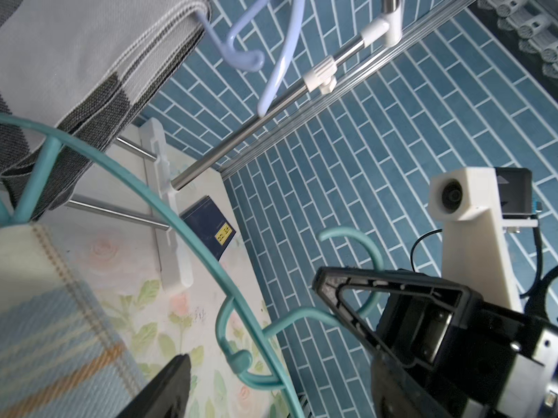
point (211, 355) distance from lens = 42.6 centimeters
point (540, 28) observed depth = 54.4 centimeters
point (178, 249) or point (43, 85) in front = point (43, 85)
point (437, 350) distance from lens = 12.3 centimeters
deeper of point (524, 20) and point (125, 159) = point (524, 20)
